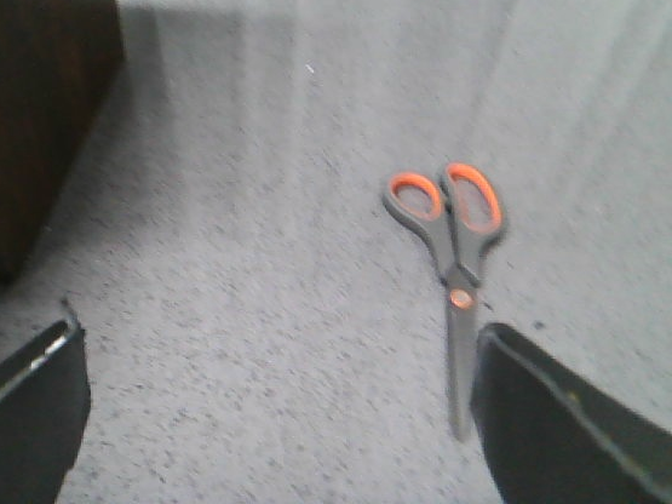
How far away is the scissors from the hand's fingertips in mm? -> 271 millimetres.
